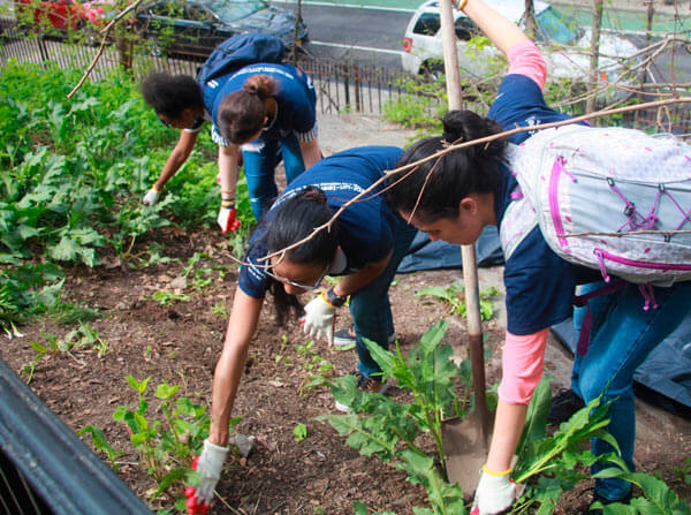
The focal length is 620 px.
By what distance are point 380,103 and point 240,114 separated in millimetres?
5977

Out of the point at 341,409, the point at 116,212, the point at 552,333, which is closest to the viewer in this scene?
the point at 341,409

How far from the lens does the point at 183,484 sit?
2230mm

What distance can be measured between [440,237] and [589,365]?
2.23 ft

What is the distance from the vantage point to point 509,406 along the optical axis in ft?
5.68

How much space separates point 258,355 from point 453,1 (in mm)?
1926

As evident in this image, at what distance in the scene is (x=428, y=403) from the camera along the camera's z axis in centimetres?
227

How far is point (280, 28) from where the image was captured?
1037cm

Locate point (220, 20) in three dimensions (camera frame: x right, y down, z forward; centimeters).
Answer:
(-200, -379, 992)

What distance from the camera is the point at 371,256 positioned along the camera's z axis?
2238 millimetres

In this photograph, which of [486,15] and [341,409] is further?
[341,409]

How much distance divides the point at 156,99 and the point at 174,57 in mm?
6024

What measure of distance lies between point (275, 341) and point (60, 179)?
179 centimetres

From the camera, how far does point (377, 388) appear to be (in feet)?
9.52

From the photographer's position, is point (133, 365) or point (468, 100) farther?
point (468, 100)

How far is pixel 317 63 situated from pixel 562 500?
7120 millimetres

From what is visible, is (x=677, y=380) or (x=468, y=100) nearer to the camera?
(x=677, y=380)

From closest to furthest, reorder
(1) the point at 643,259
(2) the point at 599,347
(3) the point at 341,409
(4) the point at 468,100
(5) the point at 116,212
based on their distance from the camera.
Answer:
(1) the point at 643,259, (2) the point at 599,347, (3) the point at 341,409, (5) the point at 116,212, (4) the point at 468,100

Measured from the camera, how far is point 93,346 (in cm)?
305

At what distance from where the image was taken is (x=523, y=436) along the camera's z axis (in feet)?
7.18

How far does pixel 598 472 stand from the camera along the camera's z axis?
200 centimetres

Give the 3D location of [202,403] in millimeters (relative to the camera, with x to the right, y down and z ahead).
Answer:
(-642, 655, 2781)

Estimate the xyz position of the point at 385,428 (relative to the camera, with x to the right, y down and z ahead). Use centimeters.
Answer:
(14, 61, 223)
